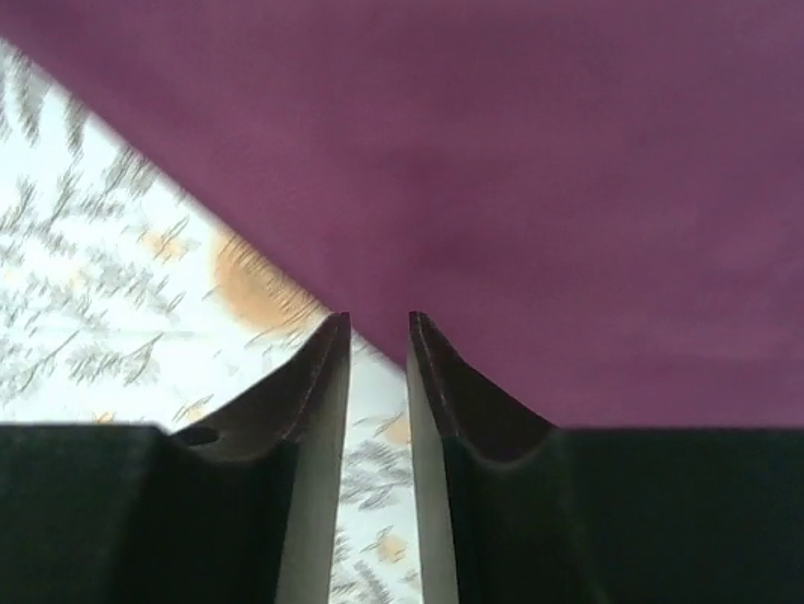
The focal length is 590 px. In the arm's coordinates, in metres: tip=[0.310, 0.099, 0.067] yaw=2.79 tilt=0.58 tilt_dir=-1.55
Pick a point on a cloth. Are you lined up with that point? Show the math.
Cloth: pixel (548, 115)
Where the gripper would land: (416, 255)
Gap right in the image ≈ 0.038 m
Gap up in the image ≈ 0.047 m
Image right, in the arm's axes = (cos(yaw), sin(yaw)) = (cos(2.79), sin(2.79)) = (-0.939, 0.344)
Image up, in the arm's axes = (-sin(yaw), cos(yaw)) = (-0.344, -0.939)
Move = gap right * image right + gap up * image up = 0.038 * (-0.939, 0.344) + 0.047 * (-0.344, -0.939) = (-0.052, -0.031) m
Target = tip + move = (0.310, 0.099) + (-0.052, -0.031) = (0.258, 0.068) m
Distance to move = sqrt((-0.052)^2 + (-0.031)^2) = 0.061 m
Lined up (within 0.02 m)? 0.061 >= 0.02, so no
